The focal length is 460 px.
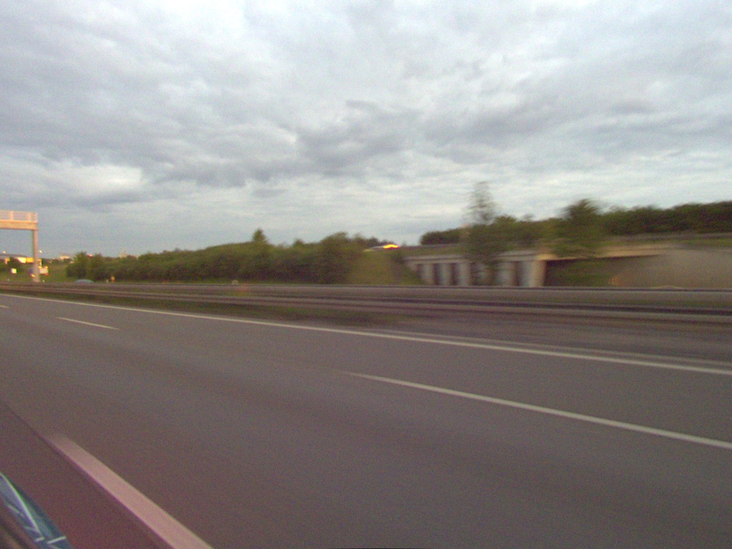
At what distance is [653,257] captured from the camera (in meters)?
50.1

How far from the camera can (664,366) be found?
729cm

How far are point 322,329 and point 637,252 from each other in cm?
4886

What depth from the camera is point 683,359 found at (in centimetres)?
780

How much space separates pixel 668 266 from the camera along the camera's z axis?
49.0 metres

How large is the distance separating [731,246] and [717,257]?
1778mm

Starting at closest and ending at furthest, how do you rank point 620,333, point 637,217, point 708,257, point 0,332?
point 620,333, point 0,332, point 708,257, point 637,217

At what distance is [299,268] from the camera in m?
63.1

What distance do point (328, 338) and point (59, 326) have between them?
1112 cm

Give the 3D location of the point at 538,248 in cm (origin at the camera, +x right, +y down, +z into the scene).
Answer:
(2040, -294, 5313)

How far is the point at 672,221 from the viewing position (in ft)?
204

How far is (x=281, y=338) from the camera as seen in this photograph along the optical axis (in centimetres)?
1183

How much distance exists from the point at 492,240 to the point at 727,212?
42130mm

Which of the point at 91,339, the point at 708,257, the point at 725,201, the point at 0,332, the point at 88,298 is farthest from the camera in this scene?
the point at 725,201

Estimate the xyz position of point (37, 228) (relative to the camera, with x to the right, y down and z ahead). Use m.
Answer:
(-35.68, -4.82, 50.88)

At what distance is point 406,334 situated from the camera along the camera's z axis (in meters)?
12.3

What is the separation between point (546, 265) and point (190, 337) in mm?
57270

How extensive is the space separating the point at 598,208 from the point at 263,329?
2955 cm

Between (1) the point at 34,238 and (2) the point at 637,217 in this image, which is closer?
(1) the point at 34,238

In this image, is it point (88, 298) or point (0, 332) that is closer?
point (0, 332)

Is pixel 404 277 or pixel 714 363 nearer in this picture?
pixel 714 363

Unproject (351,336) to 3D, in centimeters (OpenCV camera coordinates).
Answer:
(-38, 156, 1181)

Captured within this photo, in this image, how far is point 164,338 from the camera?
12212 mm
